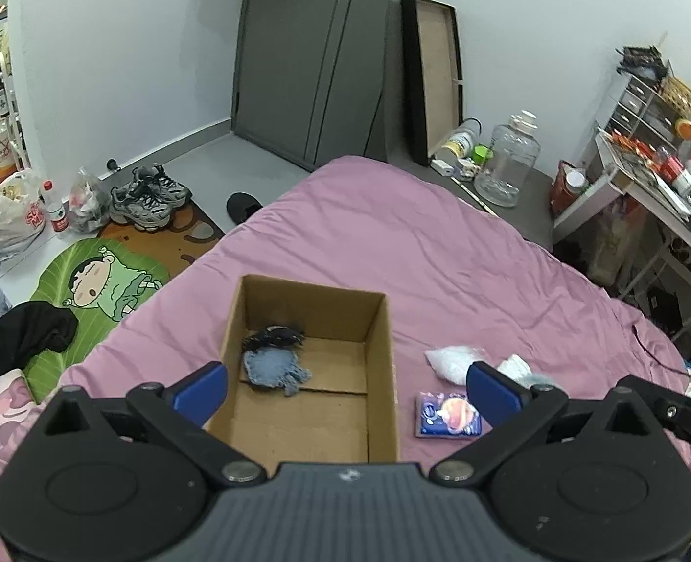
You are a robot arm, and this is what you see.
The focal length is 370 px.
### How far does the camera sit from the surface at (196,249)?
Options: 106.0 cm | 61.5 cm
106.0 cm

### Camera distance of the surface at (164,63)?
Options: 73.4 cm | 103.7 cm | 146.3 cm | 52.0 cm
103.7 cm

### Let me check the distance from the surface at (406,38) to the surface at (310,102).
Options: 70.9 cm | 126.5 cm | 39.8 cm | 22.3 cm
70.9 cm

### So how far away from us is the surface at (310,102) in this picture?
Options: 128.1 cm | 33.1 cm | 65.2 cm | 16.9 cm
128.1 cm

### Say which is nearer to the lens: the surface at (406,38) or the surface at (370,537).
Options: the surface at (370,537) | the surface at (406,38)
the surface at (370,537)

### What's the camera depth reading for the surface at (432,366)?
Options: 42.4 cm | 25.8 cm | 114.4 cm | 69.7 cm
42.4 cm

